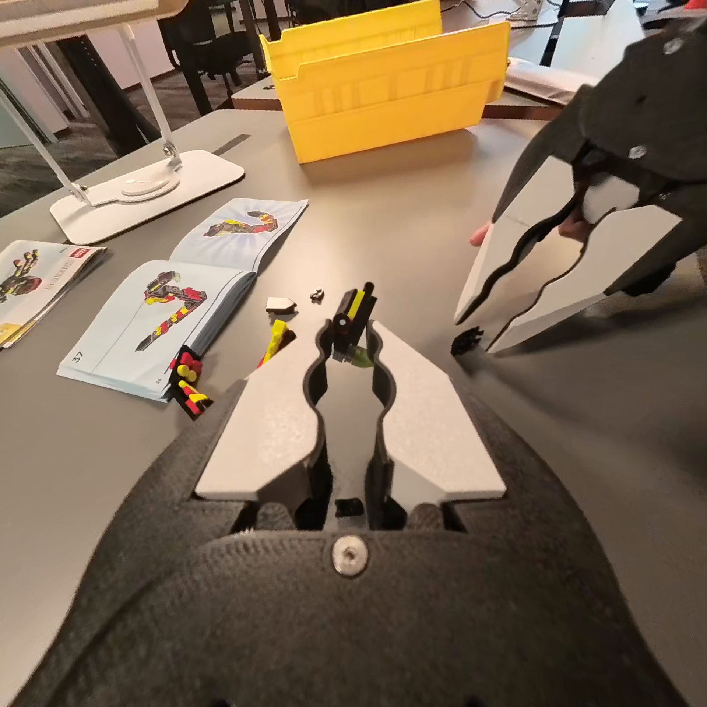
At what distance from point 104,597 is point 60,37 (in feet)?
1.549

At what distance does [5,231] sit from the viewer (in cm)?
37.1

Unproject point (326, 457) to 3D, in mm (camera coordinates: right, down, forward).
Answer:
(-14, 55, 158)

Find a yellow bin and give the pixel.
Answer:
(386, 88)

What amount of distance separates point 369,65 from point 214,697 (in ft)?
1.581

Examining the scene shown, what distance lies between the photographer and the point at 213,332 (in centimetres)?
23.3

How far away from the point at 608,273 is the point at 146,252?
0.392 meters

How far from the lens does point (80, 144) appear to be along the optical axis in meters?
2.729

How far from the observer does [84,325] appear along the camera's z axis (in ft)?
0.834

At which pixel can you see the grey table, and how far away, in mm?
[421, 237], 290 mm

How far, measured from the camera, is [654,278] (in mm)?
217

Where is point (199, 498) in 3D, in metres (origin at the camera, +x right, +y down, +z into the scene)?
(-0.033, 0.031, 0.063)

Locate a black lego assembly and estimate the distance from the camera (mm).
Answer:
(354, 317), 137 mm

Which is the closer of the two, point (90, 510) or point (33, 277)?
point (90, 510)

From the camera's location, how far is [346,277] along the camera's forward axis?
0.264 metres

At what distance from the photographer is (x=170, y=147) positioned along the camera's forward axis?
1.394 feet

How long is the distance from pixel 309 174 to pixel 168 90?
189.85 inches

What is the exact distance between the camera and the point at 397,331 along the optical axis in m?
0.222

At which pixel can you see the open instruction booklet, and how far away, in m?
(172, 302), 0.243 m

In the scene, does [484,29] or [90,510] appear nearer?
[90,510]
